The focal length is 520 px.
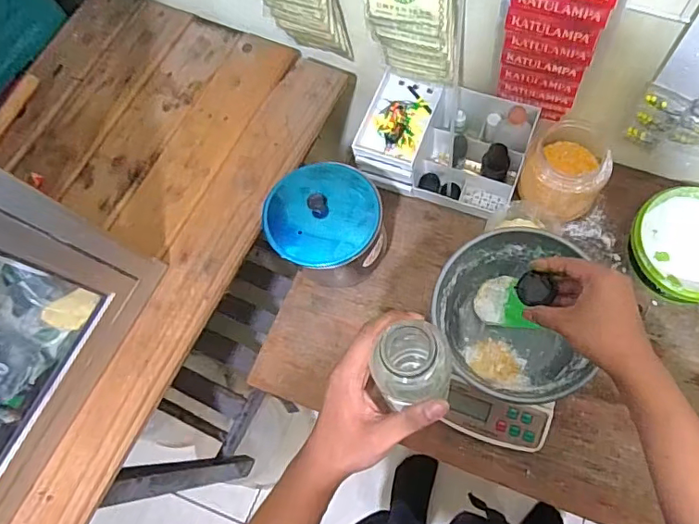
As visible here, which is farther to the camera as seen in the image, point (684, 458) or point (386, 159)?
point (386, 159)

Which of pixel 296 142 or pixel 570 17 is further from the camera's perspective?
pixel 296 142

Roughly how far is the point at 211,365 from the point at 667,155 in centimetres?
89.9

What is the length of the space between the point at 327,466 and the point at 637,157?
0.573 metres

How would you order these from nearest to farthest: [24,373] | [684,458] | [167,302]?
[684,458]
[24,373]
[167,302]

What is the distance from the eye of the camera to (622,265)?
694mm

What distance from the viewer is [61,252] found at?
1.806ft

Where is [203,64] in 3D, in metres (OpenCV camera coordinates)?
(-0.209, -0.294, 0.804)

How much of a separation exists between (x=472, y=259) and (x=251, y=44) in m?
0.471

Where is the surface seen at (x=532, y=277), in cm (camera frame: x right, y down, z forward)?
(19.9, 1.6, 53.5)

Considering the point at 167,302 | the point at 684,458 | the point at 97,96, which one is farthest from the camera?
the point at 97,96

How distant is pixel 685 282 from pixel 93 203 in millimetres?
813

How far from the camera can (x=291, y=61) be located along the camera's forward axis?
79.4cm

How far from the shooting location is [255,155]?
74.8 cm

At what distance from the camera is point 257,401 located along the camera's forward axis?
110.4 centimetres

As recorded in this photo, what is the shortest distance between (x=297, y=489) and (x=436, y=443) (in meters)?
0.295

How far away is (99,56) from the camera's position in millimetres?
838

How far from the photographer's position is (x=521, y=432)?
630 millimetres

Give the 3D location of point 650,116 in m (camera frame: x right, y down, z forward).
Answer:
(0.372, -0.180, 0.591)

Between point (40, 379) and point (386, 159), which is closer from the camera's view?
point (40, 379)

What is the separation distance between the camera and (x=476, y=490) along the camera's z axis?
1.634 m

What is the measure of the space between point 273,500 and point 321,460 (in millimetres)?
51

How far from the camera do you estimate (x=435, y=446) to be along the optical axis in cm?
67.2
